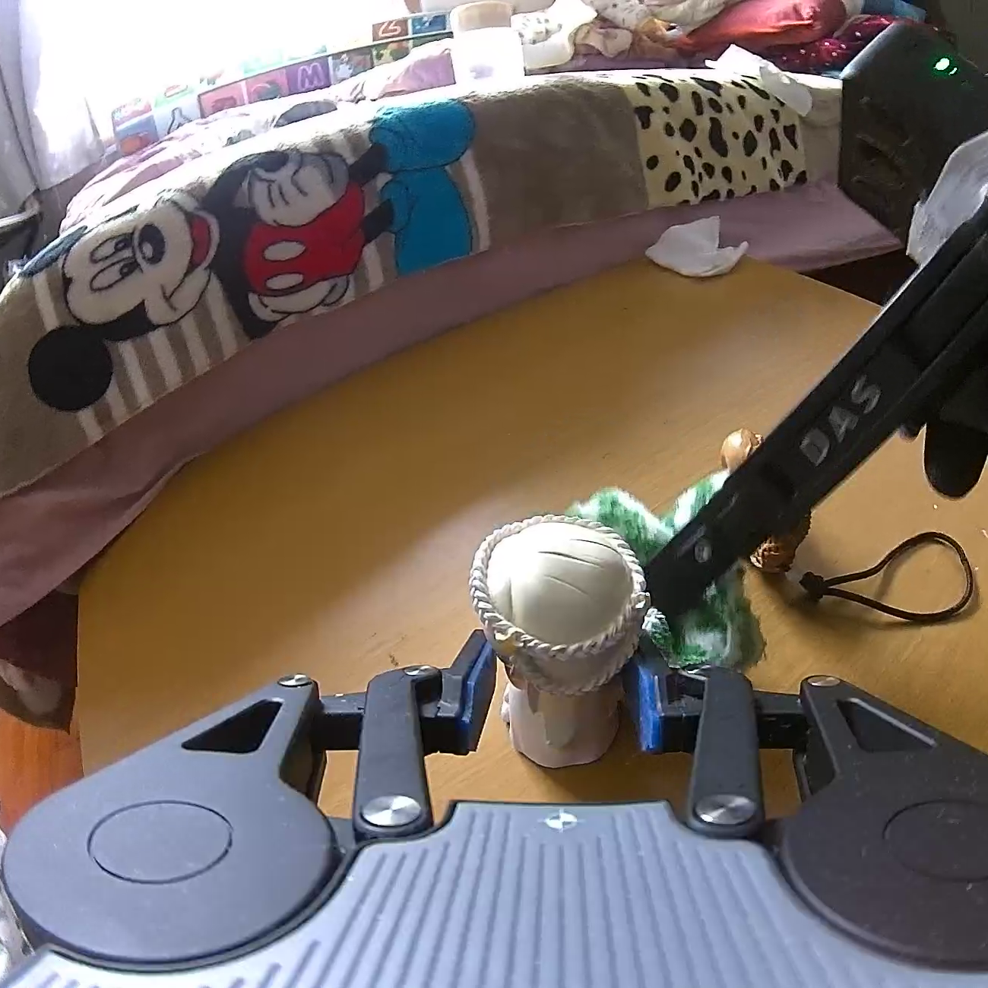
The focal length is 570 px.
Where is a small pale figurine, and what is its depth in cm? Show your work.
Location: (558, 588)
Edges: (500, 656), (644, 617)
Apparent span = sqrt((644 - 500)**2 + (656 - 617)**2) = 149 px
Real span ~ 3.3 cm
Distance from the camera = focal length * real span / apparent span = 570 * 3.3 / 149 = 12.6 cm
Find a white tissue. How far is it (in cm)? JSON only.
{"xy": [688, 248], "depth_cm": 48.1}
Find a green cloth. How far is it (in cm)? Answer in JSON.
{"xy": [718, 632], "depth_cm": 15.7}
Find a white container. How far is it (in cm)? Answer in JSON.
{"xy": [486, 49], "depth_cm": 45.9}
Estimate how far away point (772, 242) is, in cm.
58.1
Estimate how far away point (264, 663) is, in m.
0.227
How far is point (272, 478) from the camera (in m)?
0.329
